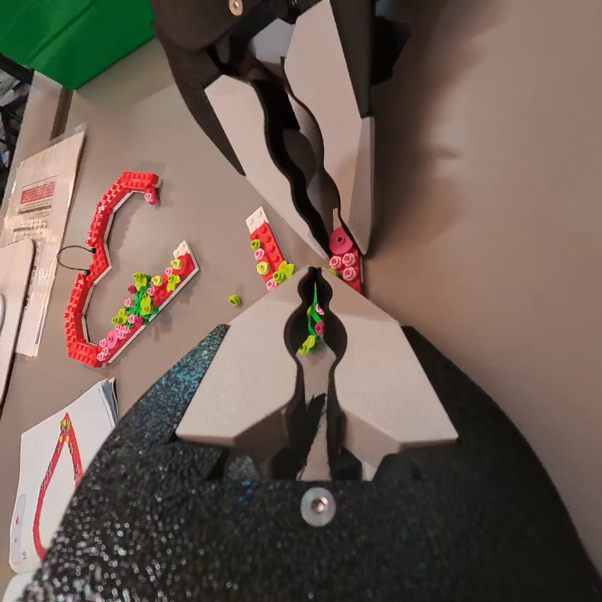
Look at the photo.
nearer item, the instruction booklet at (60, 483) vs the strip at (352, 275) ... the strip
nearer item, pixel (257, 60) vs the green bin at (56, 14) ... pixel (257, 60)
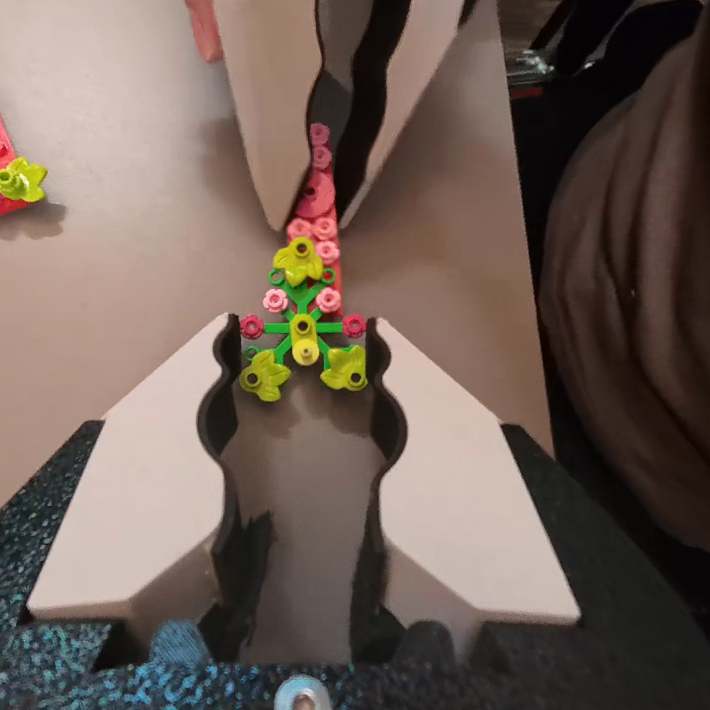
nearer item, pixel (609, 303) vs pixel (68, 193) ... pixel (68, 193)
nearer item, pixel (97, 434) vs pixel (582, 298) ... pixel (97, 434)
